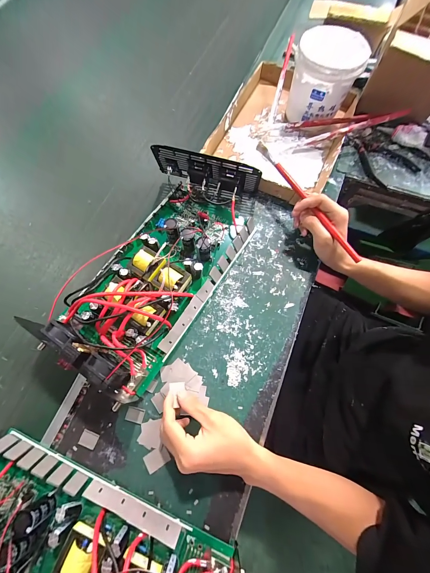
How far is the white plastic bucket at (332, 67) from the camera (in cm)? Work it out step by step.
Edge pixels: (327, 25), (327, 118)
Physical size ≈ 18.2 cm
Size in the image = 118 - 25 = 93 px
Focal length ≈ 240 px
Distance from the camera = focal length × physical size / size in the image = 240 × 18.2 / 93 = 47.0 cm
